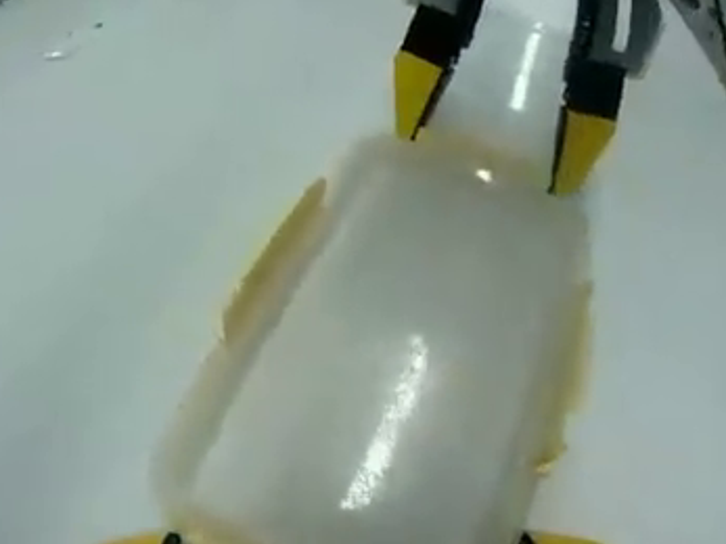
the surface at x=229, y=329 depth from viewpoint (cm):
14.6
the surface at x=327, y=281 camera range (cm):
15.5
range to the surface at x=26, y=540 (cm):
9.8
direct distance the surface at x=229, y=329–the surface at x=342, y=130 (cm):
11.3
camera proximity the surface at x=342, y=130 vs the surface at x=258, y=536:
surface at x=258, y=536
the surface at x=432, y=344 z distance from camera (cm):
13.6
